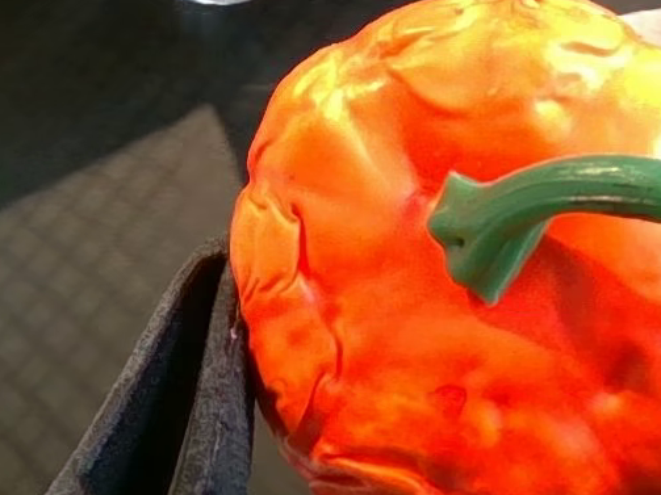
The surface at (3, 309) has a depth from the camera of 23 centimeters.
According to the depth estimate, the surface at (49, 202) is 24 centimeters from the camera.
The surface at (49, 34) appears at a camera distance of 27 centimeters.
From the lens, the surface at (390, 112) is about 10 centimeters away.
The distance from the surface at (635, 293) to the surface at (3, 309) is 18 centimeters.
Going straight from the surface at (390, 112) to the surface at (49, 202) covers 16 centimeters.
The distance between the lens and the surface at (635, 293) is 9 centimeters.
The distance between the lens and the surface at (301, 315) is 10 centimeters.
